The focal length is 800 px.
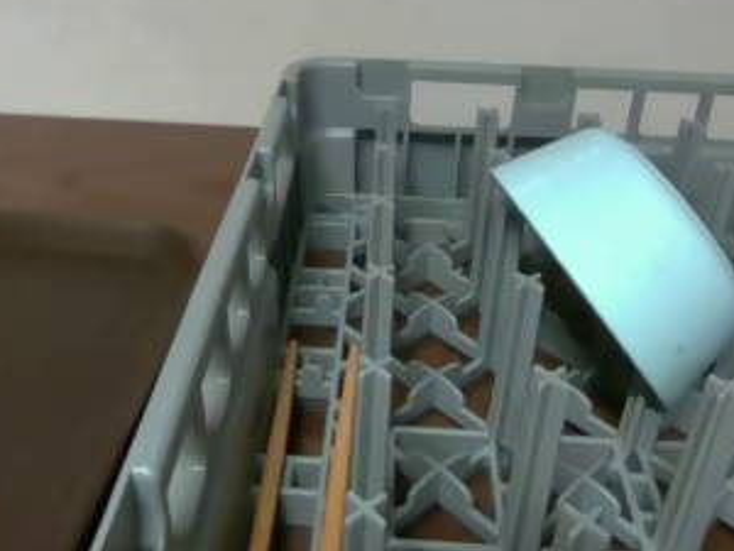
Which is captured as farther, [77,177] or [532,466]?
[77,177]

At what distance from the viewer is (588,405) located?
0.336m

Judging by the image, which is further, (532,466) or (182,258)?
(182,258)

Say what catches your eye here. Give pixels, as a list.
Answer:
- grey rack [292, 199]

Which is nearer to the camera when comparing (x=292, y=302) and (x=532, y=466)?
(x=532, y=466)

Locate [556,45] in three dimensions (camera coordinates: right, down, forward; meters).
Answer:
(0.138, -0.168, 0.573)

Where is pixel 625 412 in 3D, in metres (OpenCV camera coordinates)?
(0.104, 0.055, 0.322)

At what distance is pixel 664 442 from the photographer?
32.1 cm

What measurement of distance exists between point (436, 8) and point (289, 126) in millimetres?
204

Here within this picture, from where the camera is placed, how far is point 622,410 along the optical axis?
0.351 meters

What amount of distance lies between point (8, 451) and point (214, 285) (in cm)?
13.6

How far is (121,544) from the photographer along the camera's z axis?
18.3 cm

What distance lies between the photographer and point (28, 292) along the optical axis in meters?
0.416

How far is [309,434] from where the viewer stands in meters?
0.329

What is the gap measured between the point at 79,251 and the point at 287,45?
22.8 centimetres

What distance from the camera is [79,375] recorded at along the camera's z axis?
1.193 ft

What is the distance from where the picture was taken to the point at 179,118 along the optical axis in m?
0.615

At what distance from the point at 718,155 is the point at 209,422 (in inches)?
13.00
